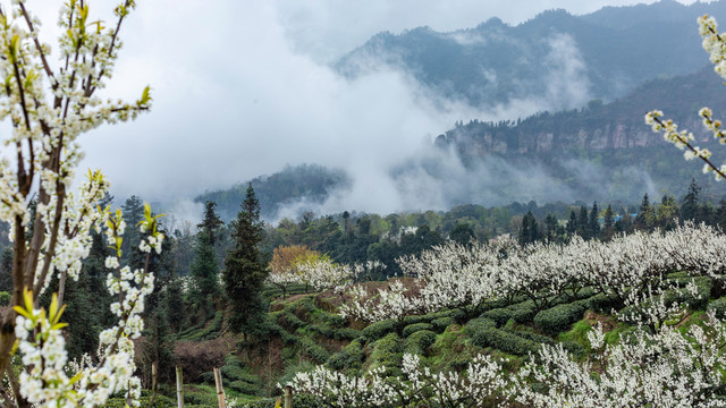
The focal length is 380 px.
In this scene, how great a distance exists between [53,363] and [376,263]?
52654 millimetres

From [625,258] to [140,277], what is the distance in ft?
78.6

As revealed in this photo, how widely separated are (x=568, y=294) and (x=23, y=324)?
2298cm

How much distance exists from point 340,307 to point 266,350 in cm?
622

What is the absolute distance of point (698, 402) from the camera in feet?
28.8

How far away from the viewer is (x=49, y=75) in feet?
7.13

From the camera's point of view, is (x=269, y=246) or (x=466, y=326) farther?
(x=269, y=246)

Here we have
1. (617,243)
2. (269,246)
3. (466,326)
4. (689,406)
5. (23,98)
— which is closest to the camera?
(23,98)

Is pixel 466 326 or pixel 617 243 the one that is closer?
pixel 466 326

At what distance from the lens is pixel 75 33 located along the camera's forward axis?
2186mm

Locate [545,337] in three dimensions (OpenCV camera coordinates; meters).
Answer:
(7.25, 5.31, 15.30)

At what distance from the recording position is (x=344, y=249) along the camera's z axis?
216ft

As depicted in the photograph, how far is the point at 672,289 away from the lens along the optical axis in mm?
15727

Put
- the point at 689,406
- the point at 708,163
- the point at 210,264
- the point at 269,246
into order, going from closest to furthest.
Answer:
1. the point at 708,163
2. the point at 689,406
3. the point at 210,264
4. the point at 269,246

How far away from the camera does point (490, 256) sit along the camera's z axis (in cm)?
3538

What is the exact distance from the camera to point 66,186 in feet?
6.79

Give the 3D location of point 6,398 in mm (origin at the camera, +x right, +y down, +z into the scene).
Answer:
(-2022, 1103, 2178)

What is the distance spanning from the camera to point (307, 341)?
25875 millimetres

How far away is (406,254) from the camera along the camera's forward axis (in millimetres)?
55594

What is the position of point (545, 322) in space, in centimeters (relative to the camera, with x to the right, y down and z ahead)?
(803, 523, 1695)

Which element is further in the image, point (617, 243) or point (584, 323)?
point (617, 243)

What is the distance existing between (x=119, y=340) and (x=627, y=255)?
2584 centimetres

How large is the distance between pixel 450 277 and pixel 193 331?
1001 inches
